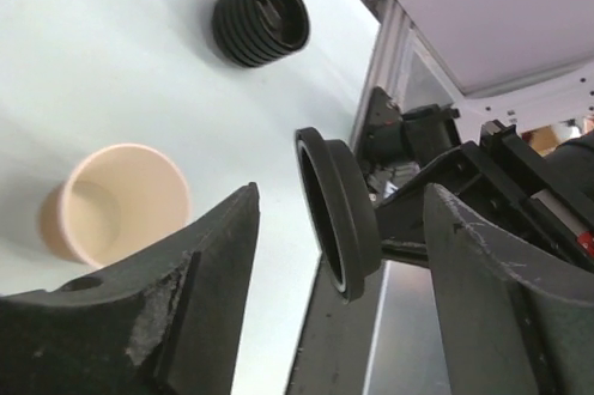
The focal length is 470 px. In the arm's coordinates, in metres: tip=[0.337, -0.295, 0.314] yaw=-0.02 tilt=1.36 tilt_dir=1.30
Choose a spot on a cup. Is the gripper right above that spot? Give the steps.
Cup: pixel (122, 200)
Where the gripper would land: (28, 263)
Error right in the picture ≈ 0.056 m
Error up in the picture ≈ 0.055 m
Picture right, in the arm's axes = (cos(yaw), sin(yaw)) = (cos(-0.02), sin(-0.02)) = (1.000, -0.020)
Picture up, in the arm's axes = (-sin(yaw), cos(yaw)) = (0.020, 1.000)
Move = error right · picture right + error up · picture up = 0.056 · (1.000, -0.020) + 0.055 · (0.020, 1.000) = (0.057, 0.054) m
Goal = tip + move = (0.337, -0.295) + (0.057, 0.054) = (0.394, -0.241) m
Length of the move = √(0.057² + 0.054²) = 0.079 m
Lined up (within 0.02 m)? 0.079 ≥ 0.02, so no
